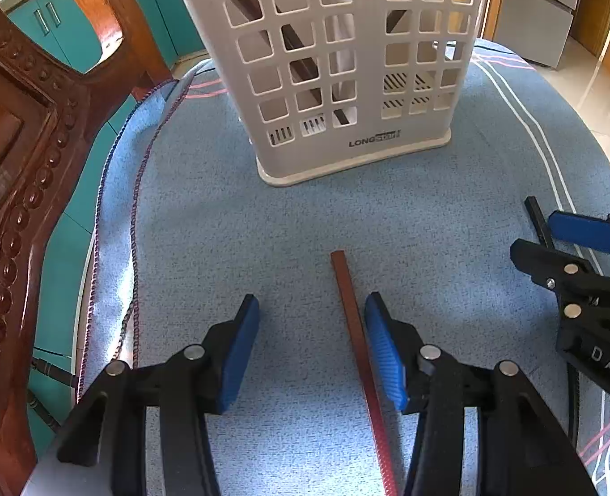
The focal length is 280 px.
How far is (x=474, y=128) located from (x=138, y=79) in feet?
0.887

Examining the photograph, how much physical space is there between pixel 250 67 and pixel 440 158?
0.425 ft

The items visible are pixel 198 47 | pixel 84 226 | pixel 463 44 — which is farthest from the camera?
pixel 198 47

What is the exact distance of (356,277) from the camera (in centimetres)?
13.6

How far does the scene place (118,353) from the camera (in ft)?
0.399

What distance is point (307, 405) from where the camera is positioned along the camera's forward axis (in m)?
0.112

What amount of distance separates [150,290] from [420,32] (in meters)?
0.193

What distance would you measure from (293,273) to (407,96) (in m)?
0.114

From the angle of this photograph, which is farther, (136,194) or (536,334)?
(136,194)

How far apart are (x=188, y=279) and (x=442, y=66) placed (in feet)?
0.590

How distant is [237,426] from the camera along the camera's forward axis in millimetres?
108

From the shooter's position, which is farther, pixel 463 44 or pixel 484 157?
pixel 484 157

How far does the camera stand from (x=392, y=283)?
131 millimetres

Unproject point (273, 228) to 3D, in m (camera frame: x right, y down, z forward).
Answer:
(-0.018, -0.011, 0.153)

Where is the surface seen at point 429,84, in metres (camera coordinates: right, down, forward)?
(0.069, -0.089, 0.120)

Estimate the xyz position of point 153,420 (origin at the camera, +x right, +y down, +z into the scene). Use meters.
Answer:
(-0.082, 0.094, 0.110)

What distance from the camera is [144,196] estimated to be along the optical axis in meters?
0.159

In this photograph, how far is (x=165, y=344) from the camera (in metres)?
0.126

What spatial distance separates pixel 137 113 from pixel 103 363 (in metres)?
0.194

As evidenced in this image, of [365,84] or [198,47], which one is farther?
[198,47]

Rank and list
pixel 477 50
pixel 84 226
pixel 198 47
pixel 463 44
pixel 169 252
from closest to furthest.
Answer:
pixel 463 44 → pixel 169 252 → pixel 477 50 → pixel 84 226 → pixel 198 47

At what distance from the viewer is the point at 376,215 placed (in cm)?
14.8

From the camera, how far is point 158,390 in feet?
0.217
